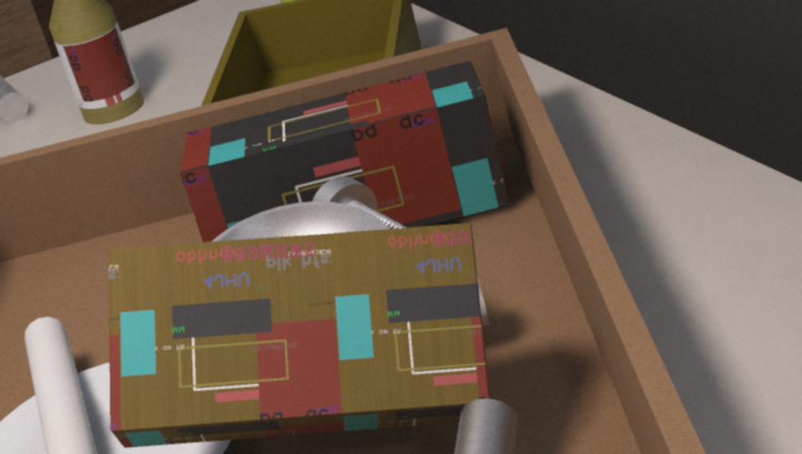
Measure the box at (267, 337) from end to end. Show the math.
Physical size ≈ 17.6 cm
Edges: (109, 349), (481, 322)
Apparent size = √((481 − 109)² + (349 − 322)²) = 373 px
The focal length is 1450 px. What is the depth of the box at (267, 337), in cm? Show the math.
Depth = focal length × physical size / apparent size = 1450 × 17.6 / 373 = 68.4 cm
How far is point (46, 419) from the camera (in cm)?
77.0
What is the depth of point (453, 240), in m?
0.70
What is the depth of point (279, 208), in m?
0.81
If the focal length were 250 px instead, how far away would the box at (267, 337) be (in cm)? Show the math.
Depth = focal length × physical size / apparent size = 250 × 17.6 / 373 = 11.8 cm
